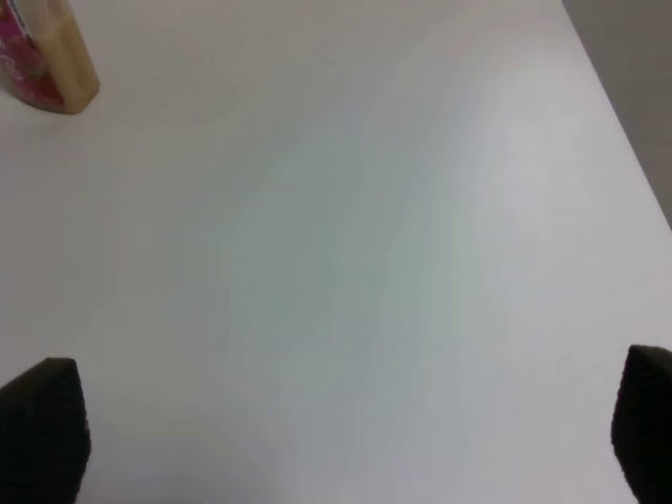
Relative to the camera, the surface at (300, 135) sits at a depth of 447 millimetres.
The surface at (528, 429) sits 326 millimetres from the camera.
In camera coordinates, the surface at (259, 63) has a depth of 493 millimetres.
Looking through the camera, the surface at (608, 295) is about 379 millimetres away.
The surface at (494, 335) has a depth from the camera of 360 millimetres.
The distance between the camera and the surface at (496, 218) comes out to 412 millimetres.
